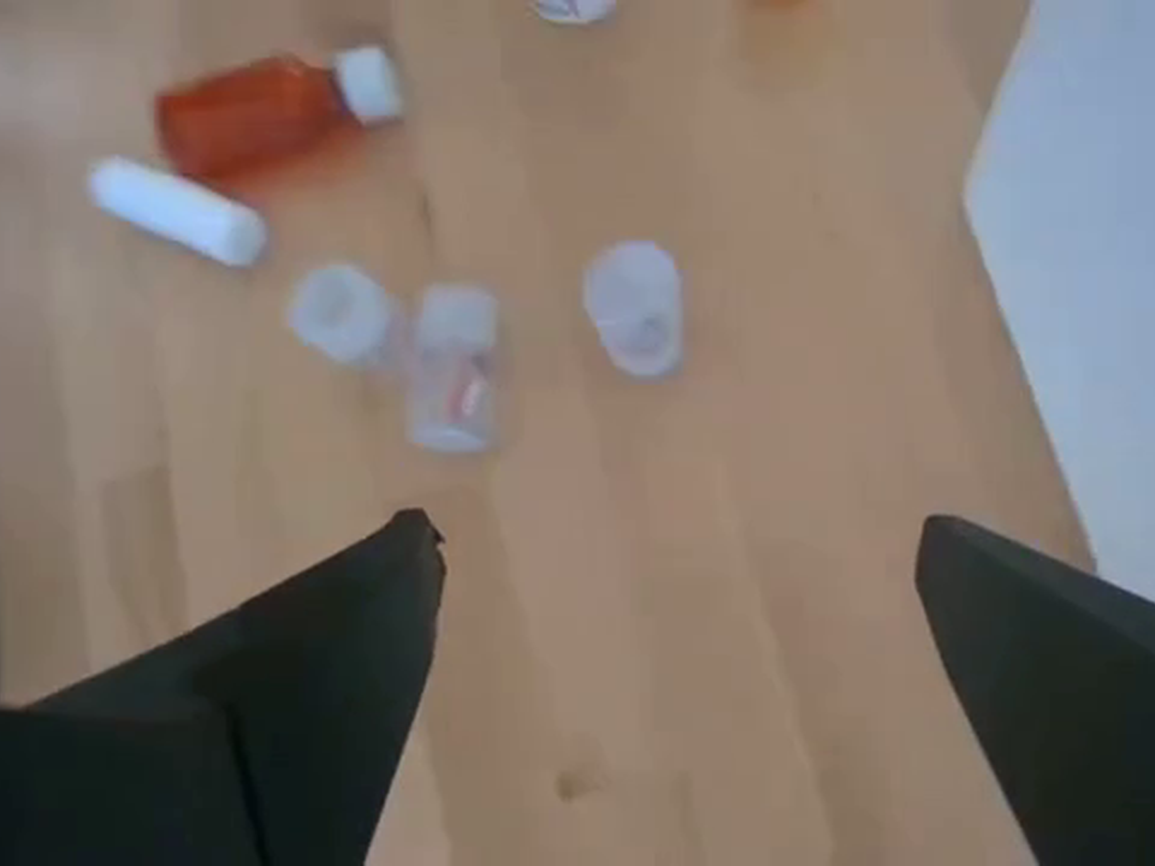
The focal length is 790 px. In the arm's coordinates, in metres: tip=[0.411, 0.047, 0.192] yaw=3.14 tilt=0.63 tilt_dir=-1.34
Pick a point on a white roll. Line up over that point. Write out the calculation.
White roll: at (147, 196)
Going straight down, the gripper lands at: (728, 606)
Error right in the picture ≈ -0.241 m
Error up in the picture ≈ 0.173 m
Picture right, in the arm's axes = (cos(yaw), sin(yaw)) = (cos(3.14), sin(3.14)) = (-1.000, 0.002)
Picture up, in the arm's axes = (-sin(yaw), cos(yaw)) = (-0.002, -1.000)
Move = error right * picture right + error up * picture up = -0.241 * (-1.000, 0.002) + 0.173 * (-0.002, -1.000) = (0.241, -0.173) m
Goal = tip + move = (0.411, 0.047) + (0.241, -0.173) = (0.652, -0.126) m
Length of the move = sqrt(0.241^2 + (-0.173)^2) = 0.297 m
Already lined up (within 0.02 m)? 0.297 >= 0.02, so no
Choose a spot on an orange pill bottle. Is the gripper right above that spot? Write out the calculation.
Orange pill bottle: at (256, 111)
Going straight down, the gripper lands at: (728, 606)
Error right in the picture ≈ -0.194 m
Error up in the picture ≈ 0.210 m
Picture right, in the arm's axes = (cos(yaw), sin(yaw)) = (cos(3.14), sin(3.14)) = (-1.000, 0.002)
Picture up, in the arm's axes = (-sin(yaw), cos(yaw)) = (-0.002, -1.000)
Move = error right * picture right + error up * picture up = -0.194 * (-1.000, 0.002) + 0.210 * (-0.002, -1.000) = (0.194, -0.210) m
Goal = tip + move = (0.411, 0.047) + (0.194, -0.210) = (0.605, -0.163) m
Length of the move = sqrt(0.194^2 + (-0.210)^2) = 0.286 m
Lined up (within 0.02 m)? 0.286 >= 0.02, so no
